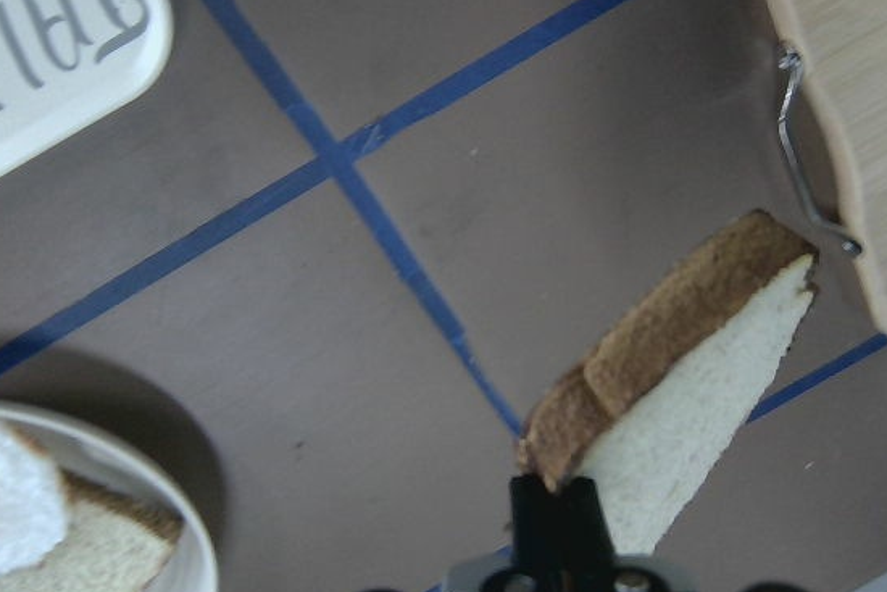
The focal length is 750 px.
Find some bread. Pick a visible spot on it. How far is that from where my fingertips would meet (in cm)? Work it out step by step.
Where the fingertips would meet: at (551, 523), depth ≈ 16.0 cm
Bread: at (645, 415), depth ≈ 15.4 cm
Ahead = object depth − fingertip depth = 15.4 − 16.0 = -0.6 cm
Right of the fingertips ≈ 1.9 cm
Down from the fingertips ≈ -2.4 cm
Distance = √(ahead² + right² + down²) = √((-0.6)² + 1.9² + (-2.4)²) = 3.1 cm
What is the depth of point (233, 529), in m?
0.369
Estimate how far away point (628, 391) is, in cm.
15.0
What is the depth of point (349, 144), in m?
0.301
